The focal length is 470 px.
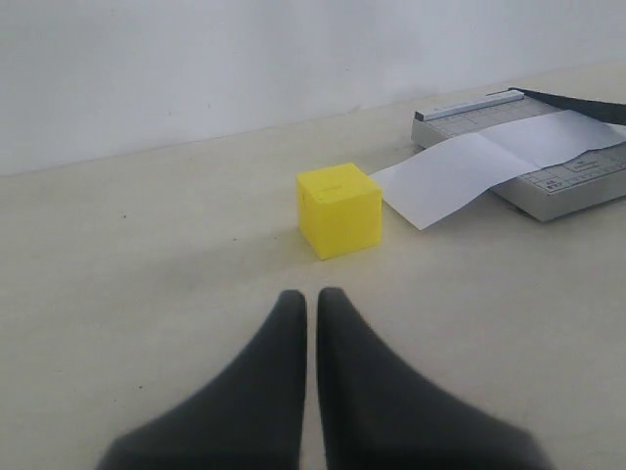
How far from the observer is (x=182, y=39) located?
1.957 ft

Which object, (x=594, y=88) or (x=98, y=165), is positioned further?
(x=594, y=88)

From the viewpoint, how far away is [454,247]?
1.456ft

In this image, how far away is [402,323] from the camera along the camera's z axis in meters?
0.364

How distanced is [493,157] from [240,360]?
491 millimetres

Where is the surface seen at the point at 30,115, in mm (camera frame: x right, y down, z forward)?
(-336, -121, 582)

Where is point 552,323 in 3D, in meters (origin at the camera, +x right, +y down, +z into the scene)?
(0.188, 0.084, 0.364)

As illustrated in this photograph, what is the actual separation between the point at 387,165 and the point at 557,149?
186mm

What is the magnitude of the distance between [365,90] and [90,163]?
1.337 ft

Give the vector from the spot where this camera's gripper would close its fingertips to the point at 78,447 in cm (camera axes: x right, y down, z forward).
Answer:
(-13.7, 11.2, 16.5)

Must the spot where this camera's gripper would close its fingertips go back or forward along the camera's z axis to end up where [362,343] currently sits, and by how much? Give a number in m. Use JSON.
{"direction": "back", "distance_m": 0.033}

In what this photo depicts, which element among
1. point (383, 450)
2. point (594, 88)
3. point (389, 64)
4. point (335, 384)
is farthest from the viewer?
point (594, 88)

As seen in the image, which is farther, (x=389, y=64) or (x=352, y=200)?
(x=389, y=64)

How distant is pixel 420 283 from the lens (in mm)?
402

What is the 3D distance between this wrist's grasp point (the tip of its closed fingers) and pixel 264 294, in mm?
277

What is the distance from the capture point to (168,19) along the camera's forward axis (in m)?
0.579

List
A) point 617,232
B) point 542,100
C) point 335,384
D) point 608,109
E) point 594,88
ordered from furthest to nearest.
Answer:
point 594,88 > point 542,100 > point 608,109 > point 617,232 > point 335,384

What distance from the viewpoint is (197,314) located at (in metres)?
0.377

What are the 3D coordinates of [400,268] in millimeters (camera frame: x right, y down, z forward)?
(84, 49, 419)

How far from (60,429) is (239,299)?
0.149m

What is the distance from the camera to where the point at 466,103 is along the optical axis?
62.8cm

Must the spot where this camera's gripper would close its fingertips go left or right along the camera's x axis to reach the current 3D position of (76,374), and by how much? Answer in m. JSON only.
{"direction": "left", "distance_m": 0.159}

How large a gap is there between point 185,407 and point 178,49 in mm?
605

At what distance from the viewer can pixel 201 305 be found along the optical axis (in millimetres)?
384

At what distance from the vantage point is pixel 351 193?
41.3 centimetres

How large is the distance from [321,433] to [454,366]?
0.934ft

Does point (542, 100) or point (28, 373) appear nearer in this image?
point (28, 373)
